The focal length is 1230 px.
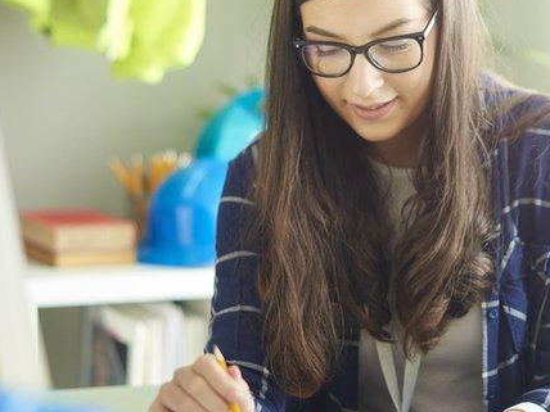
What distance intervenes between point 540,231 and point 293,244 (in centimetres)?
31

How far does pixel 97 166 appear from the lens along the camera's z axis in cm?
315

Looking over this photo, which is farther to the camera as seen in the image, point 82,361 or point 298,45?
point 82,361

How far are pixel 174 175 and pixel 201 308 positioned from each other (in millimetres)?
317

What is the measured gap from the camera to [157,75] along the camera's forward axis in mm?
2809

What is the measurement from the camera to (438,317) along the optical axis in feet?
4.85

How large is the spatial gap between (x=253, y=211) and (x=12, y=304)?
0.92 metres

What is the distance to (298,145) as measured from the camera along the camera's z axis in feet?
5.08

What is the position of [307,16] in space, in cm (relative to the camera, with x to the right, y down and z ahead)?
(4, -23, 147)

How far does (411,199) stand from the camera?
1.55 m

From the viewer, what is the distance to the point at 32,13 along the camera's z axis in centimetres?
299

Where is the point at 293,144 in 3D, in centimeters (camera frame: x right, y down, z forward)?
(2, -8, 154)

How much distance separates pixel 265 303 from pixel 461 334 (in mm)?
248

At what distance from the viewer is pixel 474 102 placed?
5.09 feet

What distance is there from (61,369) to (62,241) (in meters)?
0.59

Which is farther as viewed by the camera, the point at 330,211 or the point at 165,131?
the point at 165,131

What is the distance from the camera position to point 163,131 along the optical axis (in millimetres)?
3194

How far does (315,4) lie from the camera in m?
1.45

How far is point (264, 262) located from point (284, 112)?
19 centimetres

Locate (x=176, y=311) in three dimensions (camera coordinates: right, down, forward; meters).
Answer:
(-0.22, 0.23, 2.74)

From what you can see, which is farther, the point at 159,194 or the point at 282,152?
the point at 159,194
